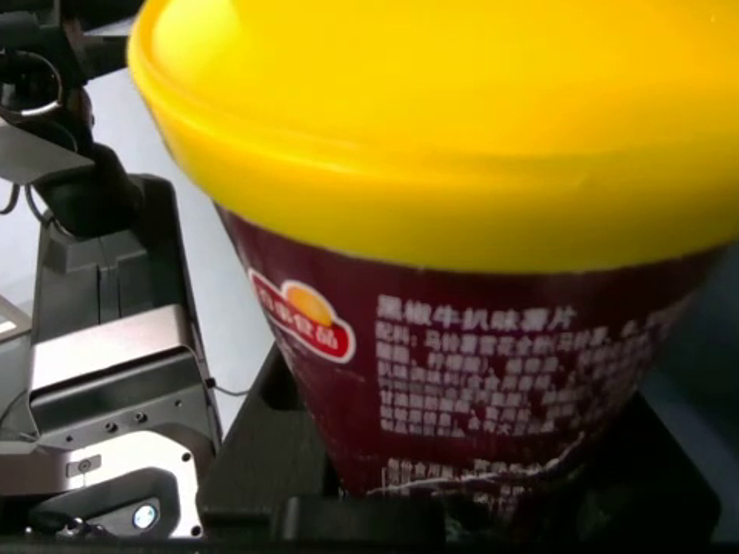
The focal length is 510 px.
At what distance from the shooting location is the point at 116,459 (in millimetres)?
417

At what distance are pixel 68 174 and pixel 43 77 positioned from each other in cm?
9.6

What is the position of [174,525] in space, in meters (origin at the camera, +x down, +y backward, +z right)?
(0.188, -0.389, -0.147)

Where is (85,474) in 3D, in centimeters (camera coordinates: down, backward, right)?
(15.7, -40.9, -22.4)

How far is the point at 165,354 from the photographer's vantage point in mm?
464

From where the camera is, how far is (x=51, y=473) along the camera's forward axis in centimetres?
40.4

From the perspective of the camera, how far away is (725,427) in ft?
0.851

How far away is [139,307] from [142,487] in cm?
16.7

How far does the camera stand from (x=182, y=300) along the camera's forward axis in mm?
503

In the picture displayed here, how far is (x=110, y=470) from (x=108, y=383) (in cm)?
7.6

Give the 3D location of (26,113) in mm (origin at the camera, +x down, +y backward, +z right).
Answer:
(-135, -425, -281)

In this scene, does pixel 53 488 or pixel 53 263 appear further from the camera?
pixel 53 263

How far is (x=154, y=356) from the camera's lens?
1.515 ft

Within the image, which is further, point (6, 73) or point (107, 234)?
point (107, 234)

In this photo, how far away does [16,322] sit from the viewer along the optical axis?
1586 millimetres

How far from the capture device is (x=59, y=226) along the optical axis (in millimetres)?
543

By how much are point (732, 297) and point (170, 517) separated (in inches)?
16.64

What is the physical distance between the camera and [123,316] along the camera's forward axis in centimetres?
48.7

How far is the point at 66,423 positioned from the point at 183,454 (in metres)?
0.118
